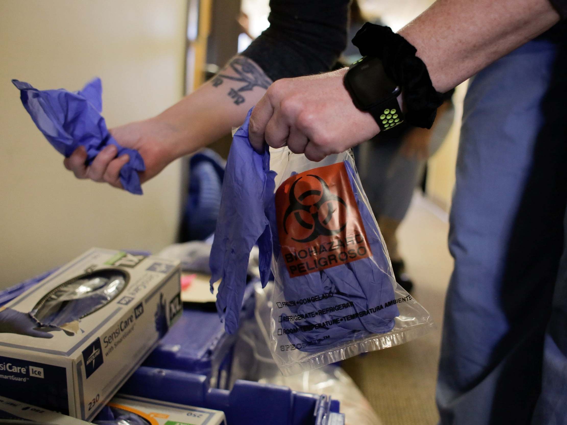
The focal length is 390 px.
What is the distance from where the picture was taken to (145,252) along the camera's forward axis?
785mm

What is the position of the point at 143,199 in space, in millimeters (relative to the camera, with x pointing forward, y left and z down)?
(1080, 384, -36)

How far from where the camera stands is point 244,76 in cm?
66

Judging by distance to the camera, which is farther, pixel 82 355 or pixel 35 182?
pixel 35 182

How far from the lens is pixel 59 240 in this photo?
29.1 inches

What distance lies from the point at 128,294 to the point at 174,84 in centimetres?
85

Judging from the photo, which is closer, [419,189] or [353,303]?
[353,303]

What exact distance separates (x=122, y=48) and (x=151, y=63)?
0.17 m

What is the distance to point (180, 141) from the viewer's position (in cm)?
66

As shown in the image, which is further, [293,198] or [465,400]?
[465,400]

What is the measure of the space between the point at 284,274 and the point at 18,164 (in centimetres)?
48

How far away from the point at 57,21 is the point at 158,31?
1.44ft

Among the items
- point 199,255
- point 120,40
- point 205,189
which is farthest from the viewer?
point 205,189

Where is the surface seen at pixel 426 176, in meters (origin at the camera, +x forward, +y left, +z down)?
(3.40, -1.24, -0.31)

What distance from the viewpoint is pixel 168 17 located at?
112 centimetres

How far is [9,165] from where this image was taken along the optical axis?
61cm

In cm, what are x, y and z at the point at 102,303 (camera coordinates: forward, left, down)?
(54, 25, 12)

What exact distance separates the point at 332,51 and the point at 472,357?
0.54 meters

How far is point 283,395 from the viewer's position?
0.52 metres

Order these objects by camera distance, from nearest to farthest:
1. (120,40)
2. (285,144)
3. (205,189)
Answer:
(285,144) → (120,40) → (205,189)

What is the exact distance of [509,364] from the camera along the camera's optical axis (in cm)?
54

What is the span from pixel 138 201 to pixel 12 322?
60 cm

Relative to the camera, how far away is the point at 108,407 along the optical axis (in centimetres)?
51
